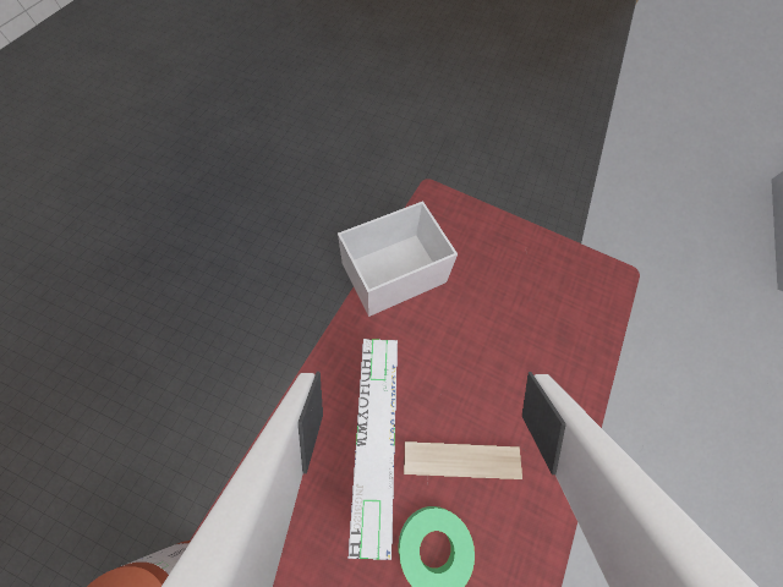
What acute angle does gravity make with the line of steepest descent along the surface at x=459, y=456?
90°
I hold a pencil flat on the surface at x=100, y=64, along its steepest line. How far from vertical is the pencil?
90°
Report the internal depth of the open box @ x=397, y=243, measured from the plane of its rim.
7cm
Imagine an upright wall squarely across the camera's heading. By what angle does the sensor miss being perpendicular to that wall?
25°
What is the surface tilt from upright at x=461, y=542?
90°
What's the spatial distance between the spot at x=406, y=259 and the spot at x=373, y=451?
25cm
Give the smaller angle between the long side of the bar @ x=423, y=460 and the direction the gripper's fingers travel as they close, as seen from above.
2°
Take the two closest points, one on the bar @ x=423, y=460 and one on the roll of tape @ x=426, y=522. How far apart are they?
3cm
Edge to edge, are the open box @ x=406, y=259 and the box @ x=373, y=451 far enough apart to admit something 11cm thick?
no
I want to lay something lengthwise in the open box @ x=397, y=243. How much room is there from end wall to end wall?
10cm
